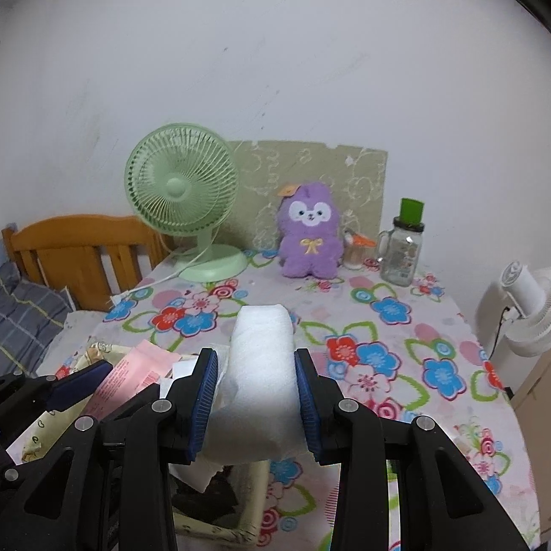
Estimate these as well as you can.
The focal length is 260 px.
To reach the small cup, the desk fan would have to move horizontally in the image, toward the right.
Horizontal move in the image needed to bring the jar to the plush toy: left.
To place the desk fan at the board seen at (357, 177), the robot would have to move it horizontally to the right in the image.
